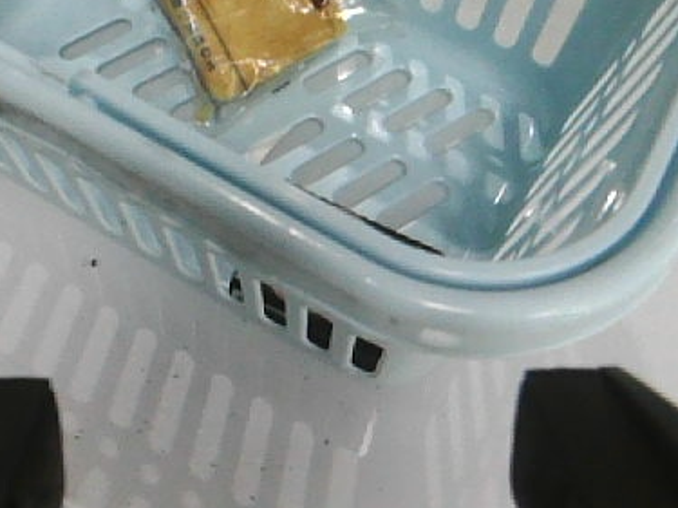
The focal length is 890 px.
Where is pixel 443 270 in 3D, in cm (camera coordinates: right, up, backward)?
(2.2, -0.3, -19.2)

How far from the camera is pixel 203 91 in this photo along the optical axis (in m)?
0.417

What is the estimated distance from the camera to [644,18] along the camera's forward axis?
0.335m

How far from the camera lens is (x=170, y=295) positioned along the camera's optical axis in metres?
0.383

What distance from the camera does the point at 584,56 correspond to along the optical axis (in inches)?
15.18

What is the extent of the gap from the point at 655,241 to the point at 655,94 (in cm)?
5.3

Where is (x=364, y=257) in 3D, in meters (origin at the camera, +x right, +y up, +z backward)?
(0.005, -0.001, -0.192)

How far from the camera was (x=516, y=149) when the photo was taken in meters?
0.418

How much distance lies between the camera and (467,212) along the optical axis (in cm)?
40.2

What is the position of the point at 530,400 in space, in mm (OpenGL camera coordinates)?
(22, -17, -108)

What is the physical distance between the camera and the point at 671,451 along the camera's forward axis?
0.303ft

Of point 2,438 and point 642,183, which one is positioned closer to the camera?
point 2,438

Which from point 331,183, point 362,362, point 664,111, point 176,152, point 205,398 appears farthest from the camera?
point 331,183

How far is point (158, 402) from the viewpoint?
0.366 metres

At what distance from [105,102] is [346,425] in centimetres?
20.3

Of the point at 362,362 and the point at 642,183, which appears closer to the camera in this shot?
the point at 642,183

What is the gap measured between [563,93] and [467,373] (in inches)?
5.27

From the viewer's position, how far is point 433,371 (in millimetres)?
380

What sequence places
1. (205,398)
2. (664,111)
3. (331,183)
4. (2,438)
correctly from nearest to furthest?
(2,438)
(664,111)
(205,398)
(331,183)

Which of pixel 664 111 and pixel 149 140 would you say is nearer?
pixel 149 140

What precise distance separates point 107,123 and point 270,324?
17.4 centimetres

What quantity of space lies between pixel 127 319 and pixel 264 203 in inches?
7.91

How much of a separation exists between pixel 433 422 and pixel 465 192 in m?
0.103
